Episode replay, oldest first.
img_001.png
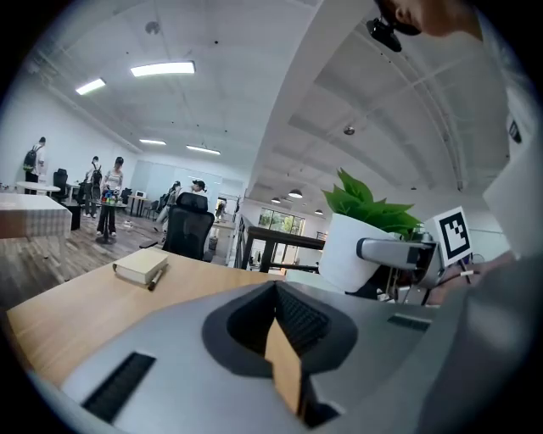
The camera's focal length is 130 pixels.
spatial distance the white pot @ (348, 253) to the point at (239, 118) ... 417 cm
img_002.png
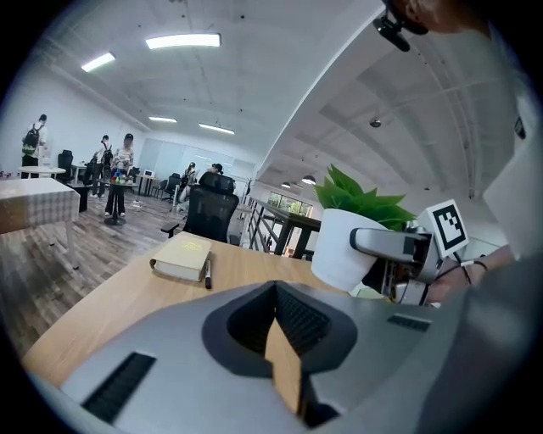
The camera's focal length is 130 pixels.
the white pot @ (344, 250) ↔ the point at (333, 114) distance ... 375 cm
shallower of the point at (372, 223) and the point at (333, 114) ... The point at (372, 223)
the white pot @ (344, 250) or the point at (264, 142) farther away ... The point at (264, 142)
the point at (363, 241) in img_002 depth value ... 12 cm
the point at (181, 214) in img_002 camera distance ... 326 cm
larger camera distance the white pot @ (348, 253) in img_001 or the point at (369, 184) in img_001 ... The point at (369, 184) in img_001
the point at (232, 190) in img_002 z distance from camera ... 126 cm
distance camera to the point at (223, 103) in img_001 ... 250 cm
